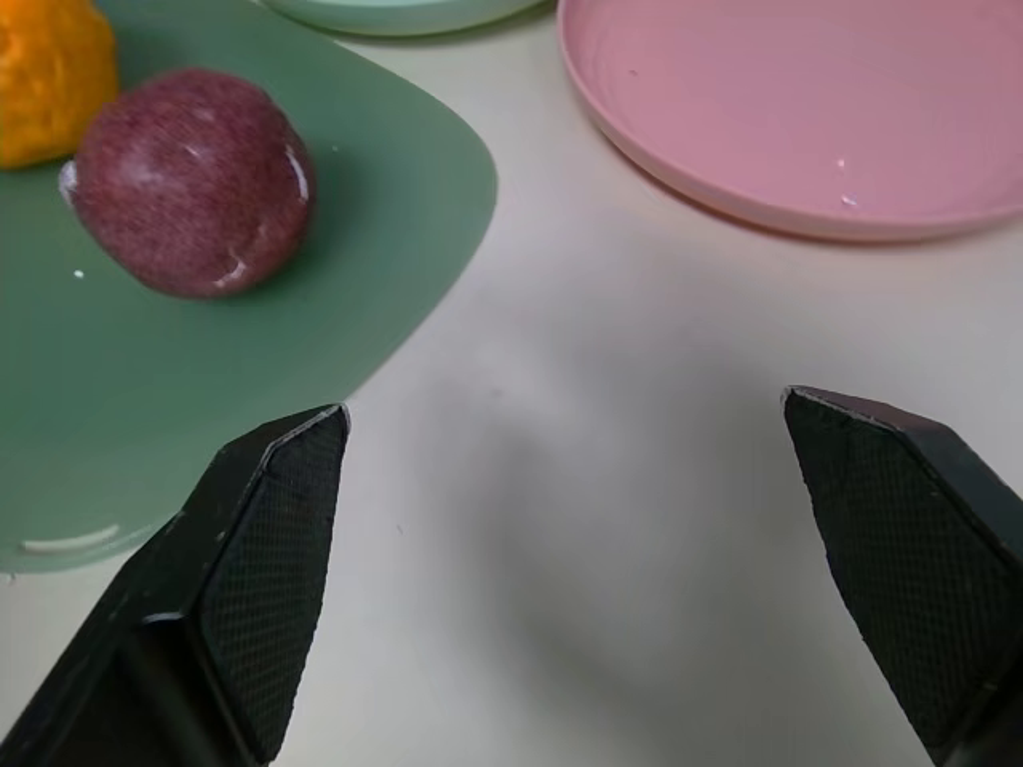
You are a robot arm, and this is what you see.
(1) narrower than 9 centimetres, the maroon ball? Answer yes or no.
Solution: yes
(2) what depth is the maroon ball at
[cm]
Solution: 15.6
